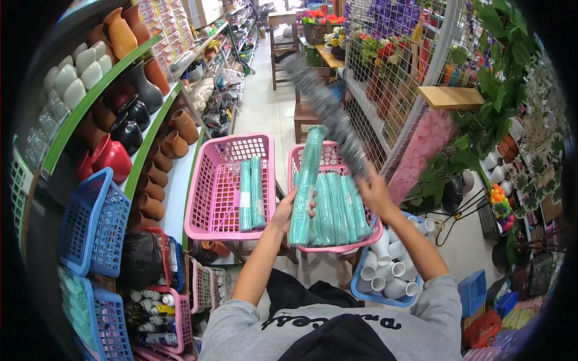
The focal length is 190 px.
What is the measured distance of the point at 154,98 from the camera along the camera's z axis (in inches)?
24.68

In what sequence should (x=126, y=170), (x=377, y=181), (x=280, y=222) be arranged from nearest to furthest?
1. (x=377, y=181)
2. (x=280, y=222)
3. (x=126, y=170)

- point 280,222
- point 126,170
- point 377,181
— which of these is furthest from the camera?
point 126,170

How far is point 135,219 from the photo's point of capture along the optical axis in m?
0.686

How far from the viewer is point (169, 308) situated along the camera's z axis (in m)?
0.474

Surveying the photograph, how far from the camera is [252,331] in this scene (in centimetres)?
22.6

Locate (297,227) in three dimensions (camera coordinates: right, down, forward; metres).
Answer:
(0.010, 0.108, 0.400)

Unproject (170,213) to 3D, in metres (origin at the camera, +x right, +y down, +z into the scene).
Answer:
(-0.662, 0.186, 0.826)

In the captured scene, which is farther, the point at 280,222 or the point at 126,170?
the point at 126,170

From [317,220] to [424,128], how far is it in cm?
53.5

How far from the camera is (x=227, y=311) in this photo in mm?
268

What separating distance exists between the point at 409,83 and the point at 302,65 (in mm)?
560

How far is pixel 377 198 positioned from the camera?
36.3cm

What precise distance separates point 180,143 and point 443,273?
4.276 feet

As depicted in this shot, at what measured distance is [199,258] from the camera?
0.975 meters

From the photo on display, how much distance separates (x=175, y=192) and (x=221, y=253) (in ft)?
1.687

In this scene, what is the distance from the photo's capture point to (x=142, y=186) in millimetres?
725

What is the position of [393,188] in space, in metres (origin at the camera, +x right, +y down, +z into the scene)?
(0.490, 0.046, 0.805)

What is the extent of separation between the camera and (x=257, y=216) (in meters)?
0.635

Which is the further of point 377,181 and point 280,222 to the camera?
point 280,222

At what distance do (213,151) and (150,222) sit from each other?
0.495 metres

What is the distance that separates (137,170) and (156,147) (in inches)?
17.21
